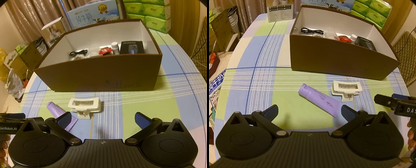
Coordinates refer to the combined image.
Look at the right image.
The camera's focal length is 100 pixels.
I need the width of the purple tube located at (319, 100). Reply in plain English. Approximately 3.3 cm.
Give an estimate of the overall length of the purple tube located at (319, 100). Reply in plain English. around 10.5 cm
